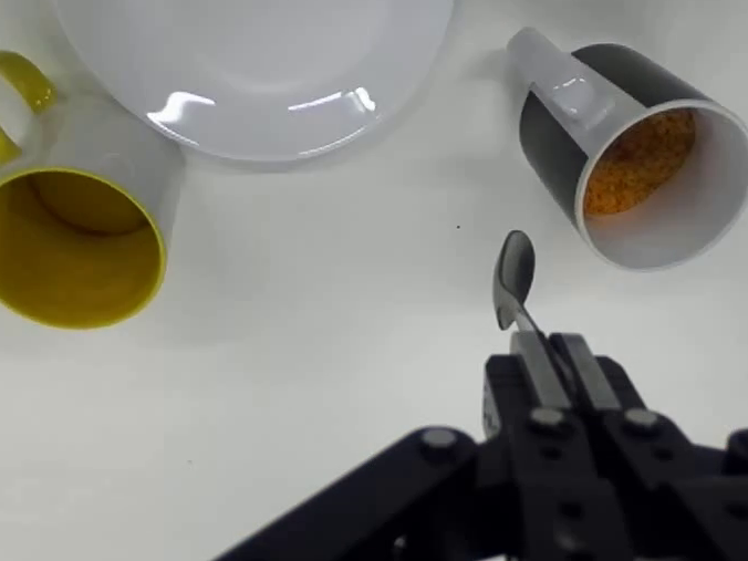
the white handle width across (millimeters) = 24
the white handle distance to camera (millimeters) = 359
